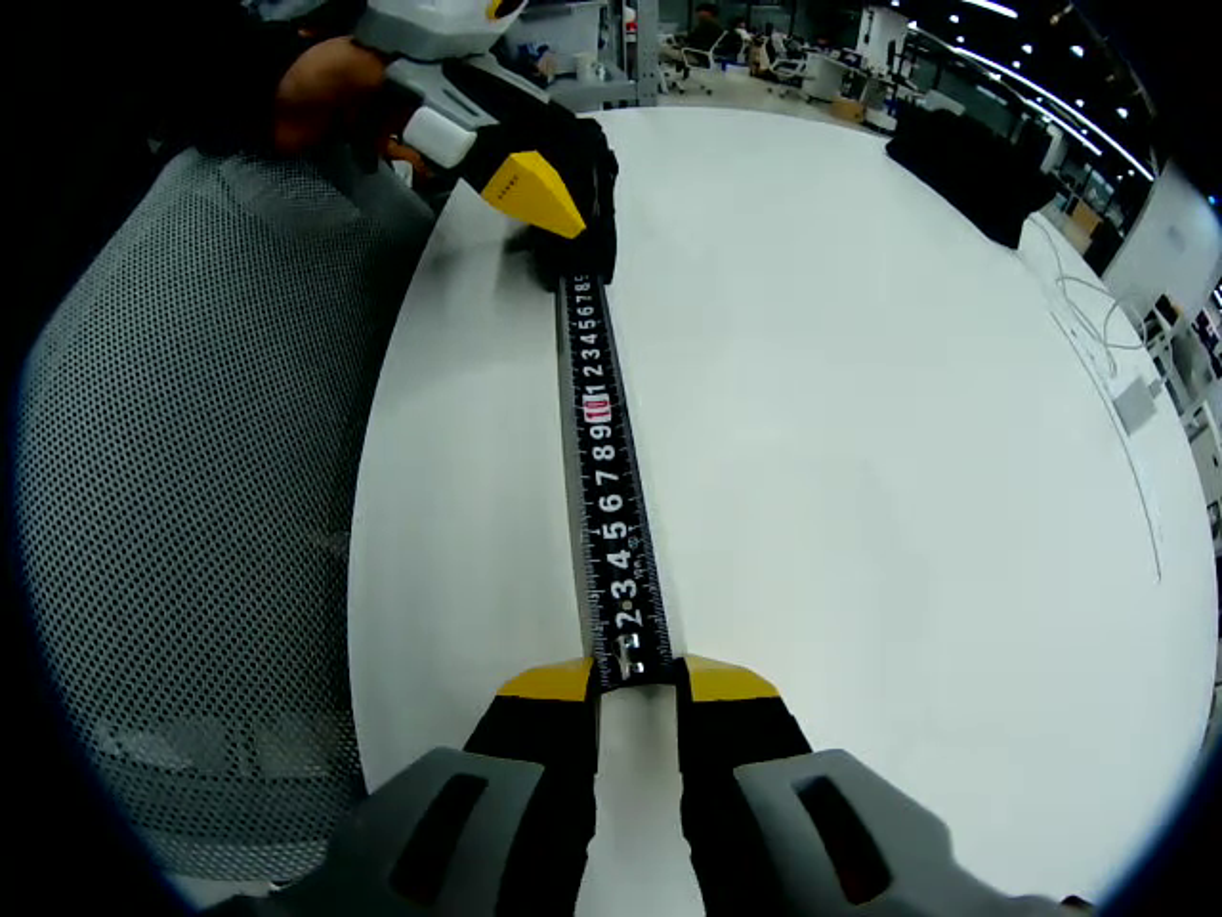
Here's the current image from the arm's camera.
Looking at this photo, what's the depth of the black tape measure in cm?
11.8 centimeters.
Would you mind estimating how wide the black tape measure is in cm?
2.5 centimeters.
